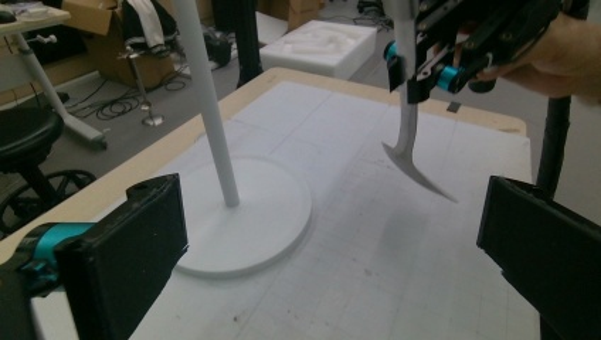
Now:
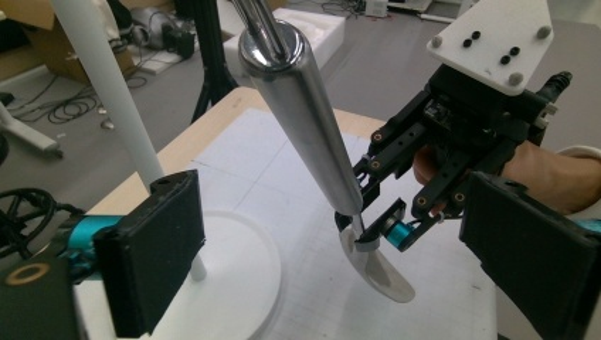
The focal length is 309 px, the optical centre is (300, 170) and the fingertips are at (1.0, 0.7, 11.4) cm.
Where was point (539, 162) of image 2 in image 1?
[584, 29]
